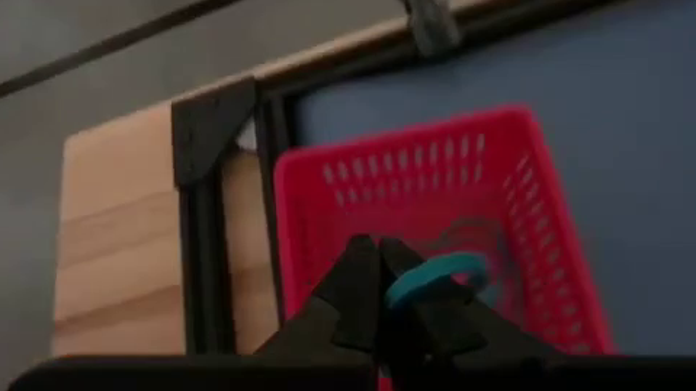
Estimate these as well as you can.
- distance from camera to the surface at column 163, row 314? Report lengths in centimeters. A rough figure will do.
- 29 cm.
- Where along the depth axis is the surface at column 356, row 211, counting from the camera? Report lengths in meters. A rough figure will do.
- 0.26 m.
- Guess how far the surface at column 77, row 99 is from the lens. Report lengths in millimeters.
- 1702 mm.
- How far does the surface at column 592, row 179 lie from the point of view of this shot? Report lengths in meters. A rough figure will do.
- 0.24 m.
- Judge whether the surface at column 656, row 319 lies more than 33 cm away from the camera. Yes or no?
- No.
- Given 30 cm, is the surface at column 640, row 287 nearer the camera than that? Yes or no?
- Yes.
